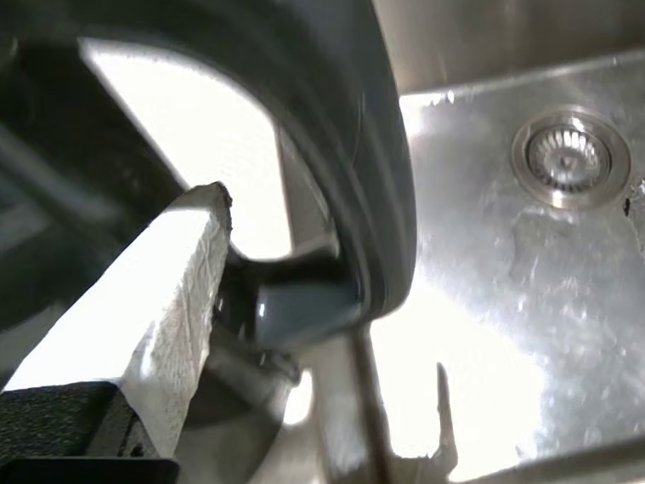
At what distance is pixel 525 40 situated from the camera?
20.62 inches

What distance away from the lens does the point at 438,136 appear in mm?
553

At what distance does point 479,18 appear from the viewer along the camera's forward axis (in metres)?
0.492

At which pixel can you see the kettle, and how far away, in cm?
(348, 126), 9.5 cm

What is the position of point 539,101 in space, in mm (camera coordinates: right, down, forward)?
(227, -147, 553)

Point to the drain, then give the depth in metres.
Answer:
[571, 158], 0.525 metres

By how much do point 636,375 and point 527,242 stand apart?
14.5cm

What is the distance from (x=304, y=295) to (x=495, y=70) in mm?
470

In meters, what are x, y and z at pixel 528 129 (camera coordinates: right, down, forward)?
(0.210, -0.115, 0.543)

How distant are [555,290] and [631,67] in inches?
10.75

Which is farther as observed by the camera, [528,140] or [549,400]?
[528,140]

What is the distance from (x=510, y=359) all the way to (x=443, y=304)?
0.242 ft

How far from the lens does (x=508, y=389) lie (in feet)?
1.473

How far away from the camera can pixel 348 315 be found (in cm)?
16.1

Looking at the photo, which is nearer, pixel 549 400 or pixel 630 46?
pixel 549 400

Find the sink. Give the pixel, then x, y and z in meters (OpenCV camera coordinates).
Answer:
(602, 16), at (0.273, -0.221, 0.507)

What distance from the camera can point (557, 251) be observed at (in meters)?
0.490

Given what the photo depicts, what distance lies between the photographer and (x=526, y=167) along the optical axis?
20.76 inches

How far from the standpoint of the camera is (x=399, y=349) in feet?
1.555

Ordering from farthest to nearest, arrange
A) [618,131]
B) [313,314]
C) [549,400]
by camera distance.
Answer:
[618,131], [549,400], [313,314]
